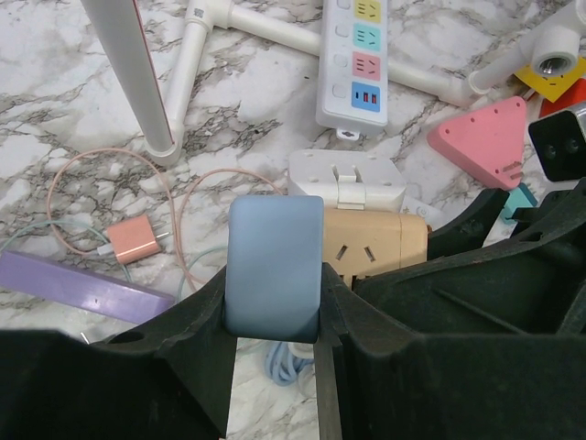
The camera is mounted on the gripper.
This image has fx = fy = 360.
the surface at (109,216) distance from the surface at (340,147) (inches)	11
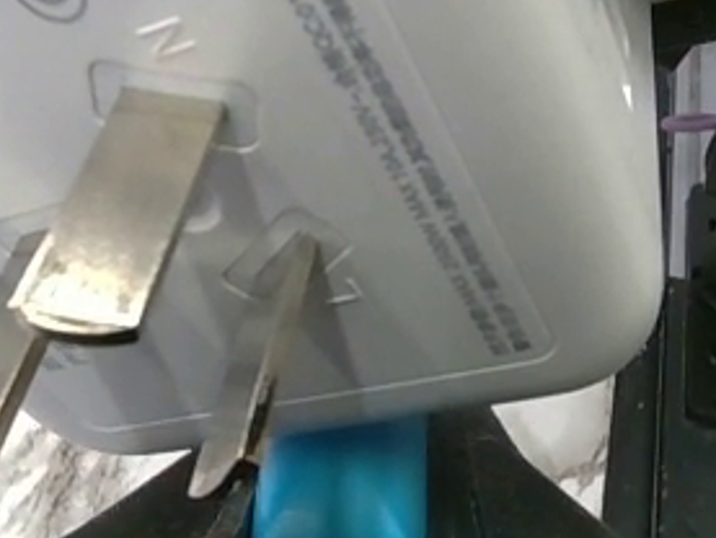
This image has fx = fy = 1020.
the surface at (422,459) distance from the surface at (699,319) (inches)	20
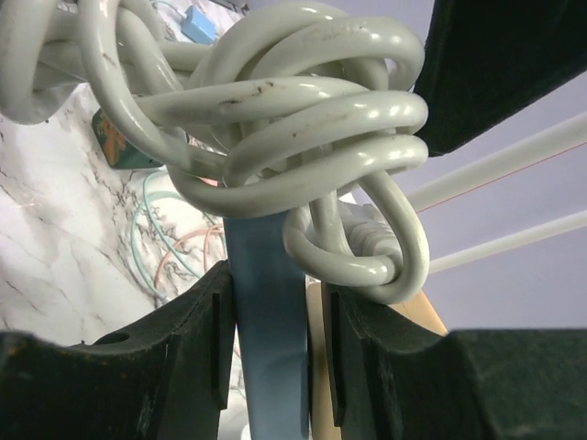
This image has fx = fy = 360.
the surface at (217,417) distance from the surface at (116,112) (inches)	3
